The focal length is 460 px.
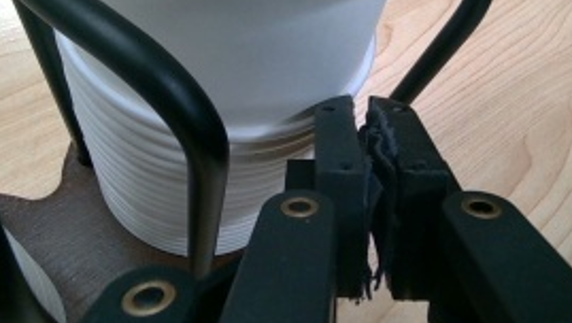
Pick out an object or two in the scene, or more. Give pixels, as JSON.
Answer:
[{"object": "black wire holder", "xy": [173, 88]}]

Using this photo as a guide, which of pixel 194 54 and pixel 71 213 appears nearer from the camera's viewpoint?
pixel 194 54

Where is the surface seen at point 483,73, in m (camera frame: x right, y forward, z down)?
(0.115, 0.259, -0.051)

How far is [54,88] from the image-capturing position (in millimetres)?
133

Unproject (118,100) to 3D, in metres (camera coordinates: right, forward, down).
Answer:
(-0.030, 0.083, -0.011)

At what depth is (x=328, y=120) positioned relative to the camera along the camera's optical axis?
0.087m

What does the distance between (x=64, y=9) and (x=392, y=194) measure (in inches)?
2.23

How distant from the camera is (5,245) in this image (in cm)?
5.2

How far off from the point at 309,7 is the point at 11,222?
5.48 inches

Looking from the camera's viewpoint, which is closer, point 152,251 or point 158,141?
point 158,141

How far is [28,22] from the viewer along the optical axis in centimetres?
11.1

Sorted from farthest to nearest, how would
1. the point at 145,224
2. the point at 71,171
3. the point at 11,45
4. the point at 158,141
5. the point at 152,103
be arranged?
the point at 11,45, the point at 71,171, the point at 145,224, the point at 158,141, the point at 152,103

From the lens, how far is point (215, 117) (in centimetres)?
6.0

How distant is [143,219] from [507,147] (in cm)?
18.5

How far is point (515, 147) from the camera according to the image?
237 mm

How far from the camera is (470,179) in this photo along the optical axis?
0.221 m

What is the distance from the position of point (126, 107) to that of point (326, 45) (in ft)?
0.124

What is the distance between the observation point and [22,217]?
0.539ft
